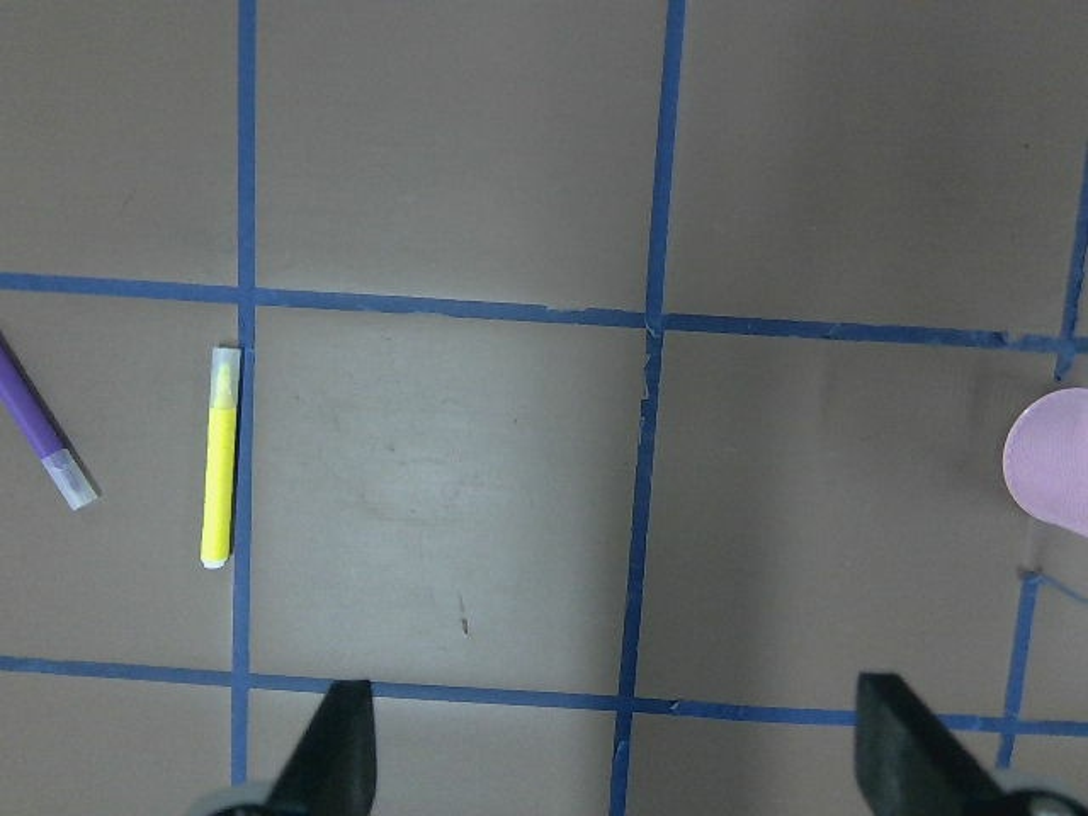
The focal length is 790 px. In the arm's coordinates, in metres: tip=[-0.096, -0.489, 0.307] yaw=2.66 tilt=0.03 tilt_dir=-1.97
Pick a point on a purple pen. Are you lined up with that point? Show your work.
Purple pen: pixel (17, 395)
Spot straight below the gripper: (575, 462)
Error right in the image ≈ -0.326 m
Error up in the image ≈ 0.050 m
Image right, in the arm's axes = (cos(yaw), sin(yaw)) = (cos(2.66), sin(2.66)) = (-0.886, 0.463)
Image up, in the arm's axes = (-sin(yaw), cos(yaw)) = (-0.463, -0.886)
Move = error right · image right + error up · image up = -0.326 · (-0.886, 0.463) + 0.050 · (-0.463, -0.886) = (0.266, -0.195) m
New position = tip + move = (-0.096, -0.489) + (0.266, -0.195) = (0.170, -0.684) m
Distance to move = √(0.266² + (-0.195)²) = 0.330 m
Lined up (within 0.02 m)? 0.330 ≥ 0.02, so no
